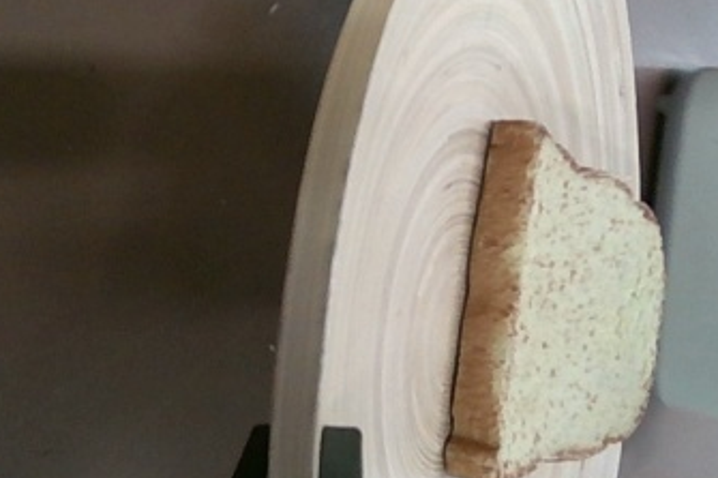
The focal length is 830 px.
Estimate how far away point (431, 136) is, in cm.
23.0
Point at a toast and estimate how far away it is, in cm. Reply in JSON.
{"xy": [562, 314], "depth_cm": 28.9}
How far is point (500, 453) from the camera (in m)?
0.254
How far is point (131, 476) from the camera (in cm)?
26.5
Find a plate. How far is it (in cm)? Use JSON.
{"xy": [476, 56], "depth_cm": 24.4}
